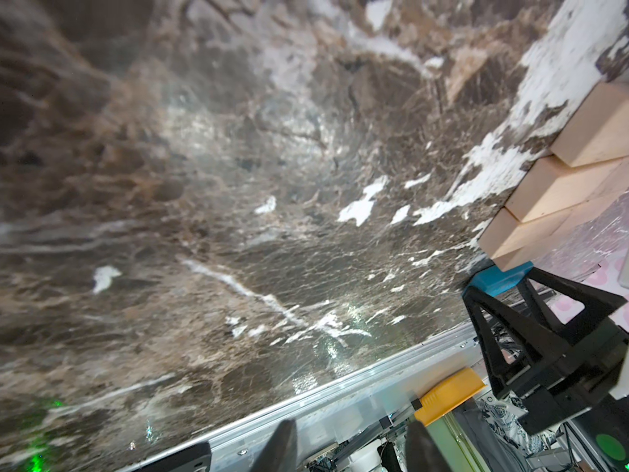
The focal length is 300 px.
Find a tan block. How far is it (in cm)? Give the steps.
Location: (556, 187)
Endpoints: (508, 199), (617, 160)
Apparent size = √((617 − 508)² + (199 − 160)²) = 116 px
Real size ≈ 5.9 cm
Depth = focal length × real size / apparent size = 300 × 5.9 / 116 = 15.3 cm
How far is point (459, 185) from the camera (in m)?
0.132
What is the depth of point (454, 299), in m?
0.272
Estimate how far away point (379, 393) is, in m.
0.450
